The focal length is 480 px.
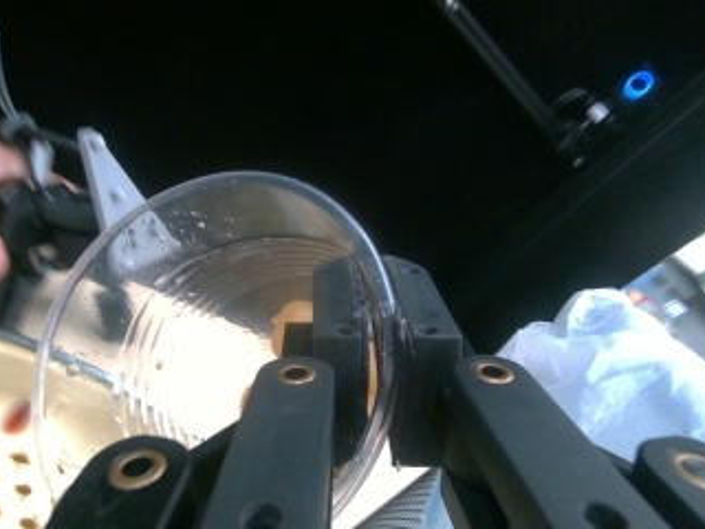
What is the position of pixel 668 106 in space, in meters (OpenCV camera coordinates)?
(0.747, -0.374, 1.179)

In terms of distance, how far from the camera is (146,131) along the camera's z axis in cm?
105.5

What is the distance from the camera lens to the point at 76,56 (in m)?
0.920

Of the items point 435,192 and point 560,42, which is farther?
point 435,192

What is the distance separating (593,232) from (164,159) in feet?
3.490

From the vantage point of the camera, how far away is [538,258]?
1.280m

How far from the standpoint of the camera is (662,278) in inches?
139.76

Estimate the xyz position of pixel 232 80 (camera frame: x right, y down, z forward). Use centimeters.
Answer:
(-26.7, -40.7, 104.1)

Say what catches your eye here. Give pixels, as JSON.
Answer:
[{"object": "bowl", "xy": [183, 320]}]

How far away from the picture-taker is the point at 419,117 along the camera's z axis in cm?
116.4

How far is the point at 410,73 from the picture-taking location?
109.7 centimetres

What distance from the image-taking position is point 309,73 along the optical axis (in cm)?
106.3

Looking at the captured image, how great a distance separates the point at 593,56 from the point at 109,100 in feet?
3.534

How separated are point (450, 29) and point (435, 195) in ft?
1.339

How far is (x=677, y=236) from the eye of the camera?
1151mm

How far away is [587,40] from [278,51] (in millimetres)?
678

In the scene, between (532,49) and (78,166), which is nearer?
(78,166)

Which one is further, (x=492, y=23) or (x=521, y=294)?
(x=521, y=294)
